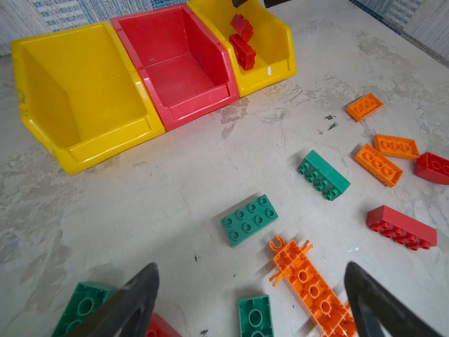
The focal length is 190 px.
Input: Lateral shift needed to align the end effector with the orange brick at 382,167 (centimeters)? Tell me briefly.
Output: Should be 20.2 cm right.
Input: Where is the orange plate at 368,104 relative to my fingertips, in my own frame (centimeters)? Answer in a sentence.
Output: 21.9 cm right, 2.2 cm up and 28.5 cm forward to get there.
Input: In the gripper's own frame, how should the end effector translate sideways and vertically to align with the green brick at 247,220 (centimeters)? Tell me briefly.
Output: Shift 0.2 cm left and 7.0 cm down.
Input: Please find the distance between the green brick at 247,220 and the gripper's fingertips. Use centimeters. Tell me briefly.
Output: About 13.1 cm.
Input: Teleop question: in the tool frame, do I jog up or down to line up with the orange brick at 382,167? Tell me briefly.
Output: Move down.
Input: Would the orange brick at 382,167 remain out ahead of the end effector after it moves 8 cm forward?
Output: Yep
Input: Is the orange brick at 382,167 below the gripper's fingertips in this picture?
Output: Nope.
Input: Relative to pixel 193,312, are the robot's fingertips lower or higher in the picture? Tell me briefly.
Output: In the picture, the robot's fingertips appear higher than pixel 193,312.
